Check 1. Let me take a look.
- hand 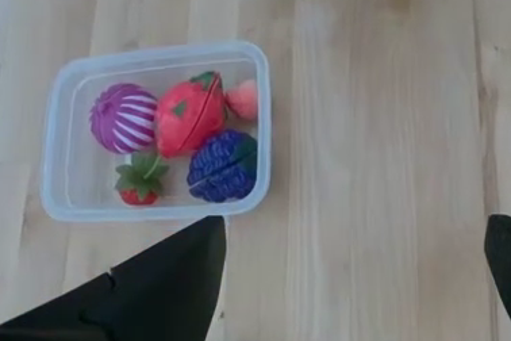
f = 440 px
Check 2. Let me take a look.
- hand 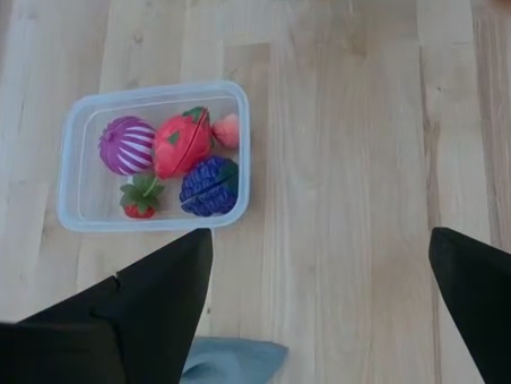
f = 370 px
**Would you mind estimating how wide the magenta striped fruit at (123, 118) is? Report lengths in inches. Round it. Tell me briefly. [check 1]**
The breadth of the magenta striped fruit at (123, 118) is about 2 in.

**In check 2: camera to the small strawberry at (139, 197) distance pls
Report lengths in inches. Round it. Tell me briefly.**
The small strawberry at (139, 197) has a depth from the camera of 13 in.

